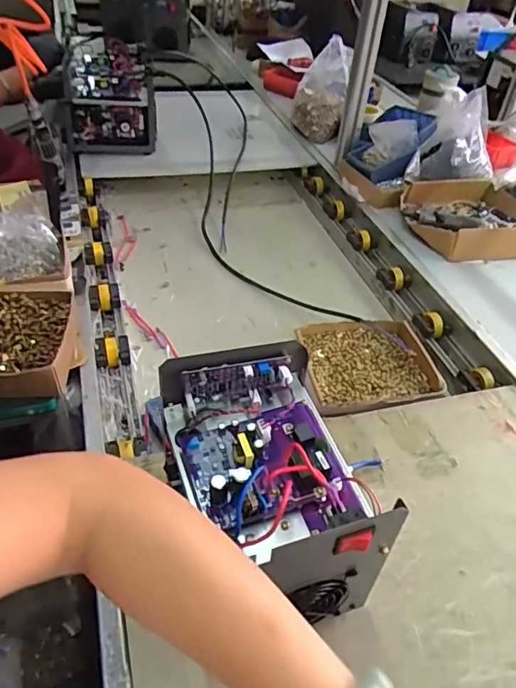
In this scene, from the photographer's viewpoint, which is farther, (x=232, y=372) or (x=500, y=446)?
(x=500, y=446)

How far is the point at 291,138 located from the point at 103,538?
1380 mm

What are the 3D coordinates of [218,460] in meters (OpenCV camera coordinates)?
(-0.036, 0.106, 0.481)

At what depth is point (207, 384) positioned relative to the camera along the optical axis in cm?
51.8

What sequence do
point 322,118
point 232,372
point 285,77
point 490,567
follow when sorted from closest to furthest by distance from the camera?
point 232,372
point 490,567
point 322,118
point 285,77

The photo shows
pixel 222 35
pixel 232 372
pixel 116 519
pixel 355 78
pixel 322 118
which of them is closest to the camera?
pixel 116 519

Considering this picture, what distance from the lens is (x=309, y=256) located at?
117.6cm

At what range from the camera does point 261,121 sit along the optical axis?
5.572 ft

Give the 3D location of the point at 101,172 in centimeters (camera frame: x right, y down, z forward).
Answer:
(-40.3, -44.3, 135.8)

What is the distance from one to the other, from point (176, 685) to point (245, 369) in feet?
0.967

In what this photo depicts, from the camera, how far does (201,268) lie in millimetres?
1148

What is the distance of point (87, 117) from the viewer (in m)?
1.394

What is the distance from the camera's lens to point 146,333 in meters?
0.951

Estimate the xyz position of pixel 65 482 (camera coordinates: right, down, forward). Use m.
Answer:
(-0.107, 0.076, 0.291)

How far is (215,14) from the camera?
7.511 feet

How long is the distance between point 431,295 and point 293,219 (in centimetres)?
44.1

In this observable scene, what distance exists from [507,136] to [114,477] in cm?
130.3

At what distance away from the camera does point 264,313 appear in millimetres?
1034

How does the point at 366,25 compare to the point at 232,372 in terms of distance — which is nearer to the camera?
the point at 232,372

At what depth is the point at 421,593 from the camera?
0.549 meters

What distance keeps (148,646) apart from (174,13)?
2.503m

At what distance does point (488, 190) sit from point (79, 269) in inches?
35.46
